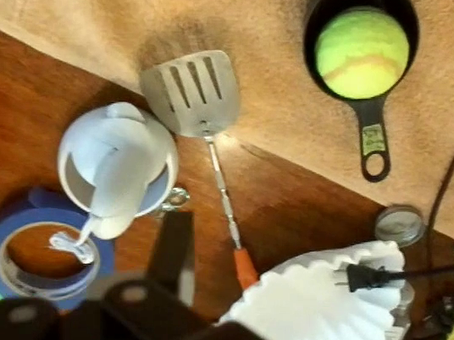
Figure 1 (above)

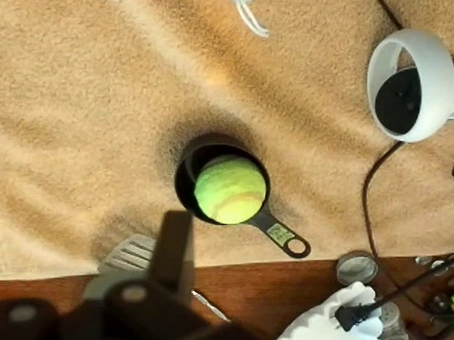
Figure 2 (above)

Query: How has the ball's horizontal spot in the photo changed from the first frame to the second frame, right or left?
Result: left
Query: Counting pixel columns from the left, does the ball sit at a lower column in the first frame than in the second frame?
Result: no
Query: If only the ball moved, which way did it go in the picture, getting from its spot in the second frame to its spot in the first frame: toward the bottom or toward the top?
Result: toward the top
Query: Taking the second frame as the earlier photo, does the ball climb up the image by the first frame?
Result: yes
